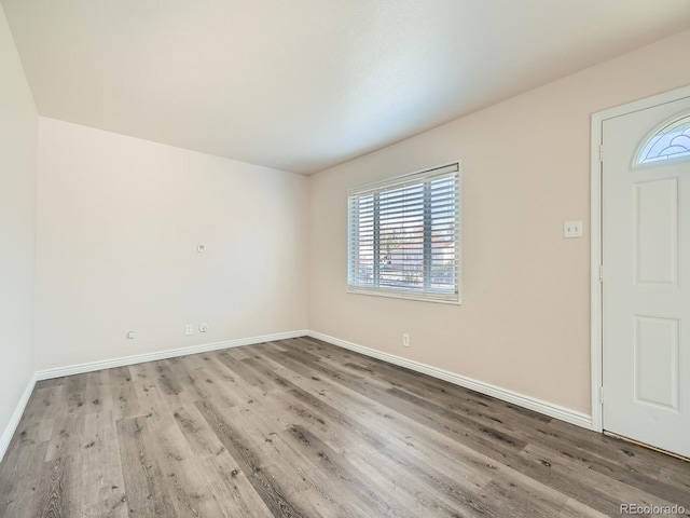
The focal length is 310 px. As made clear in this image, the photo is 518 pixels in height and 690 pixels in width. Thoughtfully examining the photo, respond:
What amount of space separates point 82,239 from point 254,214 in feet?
6.47

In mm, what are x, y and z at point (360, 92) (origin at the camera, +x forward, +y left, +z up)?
(2520, -129, 1372)

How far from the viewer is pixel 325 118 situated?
3.00 m

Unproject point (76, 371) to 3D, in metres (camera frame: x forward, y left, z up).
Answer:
(3.20, 2.81, -1.18)

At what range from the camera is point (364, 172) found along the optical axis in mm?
4078

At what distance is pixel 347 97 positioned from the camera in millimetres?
2607

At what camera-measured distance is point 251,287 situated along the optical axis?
4.45 meters

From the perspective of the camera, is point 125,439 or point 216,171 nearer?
point 125,439

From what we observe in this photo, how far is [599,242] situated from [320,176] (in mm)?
3649

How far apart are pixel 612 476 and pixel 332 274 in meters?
3.48

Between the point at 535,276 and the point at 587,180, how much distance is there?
2.59ft

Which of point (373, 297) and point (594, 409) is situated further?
point (373, 297)

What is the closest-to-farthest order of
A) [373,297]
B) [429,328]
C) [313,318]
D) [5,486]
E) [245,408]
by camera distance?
[5,486], [245,408], [429,328], [373,297], [313,318]

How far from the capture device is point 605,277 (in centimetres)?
215

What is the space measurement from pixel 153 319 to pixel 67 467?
209cm

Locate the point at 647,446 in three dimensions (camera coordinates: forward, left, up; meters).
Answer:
(1.97, -1.94, -1.20)

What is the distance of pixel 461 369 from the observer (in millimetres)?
2965

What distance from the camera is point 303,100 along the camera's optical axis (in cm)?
268

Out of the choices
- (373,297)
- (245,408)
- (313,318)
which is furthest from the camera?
(313,318)

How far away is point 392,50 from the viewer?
6.63 feet

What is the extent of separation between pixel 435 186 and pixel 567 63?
1386 millimetres

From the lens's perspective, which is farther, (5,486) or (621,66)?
(621,66)

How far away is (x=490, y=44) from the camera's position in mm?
1969
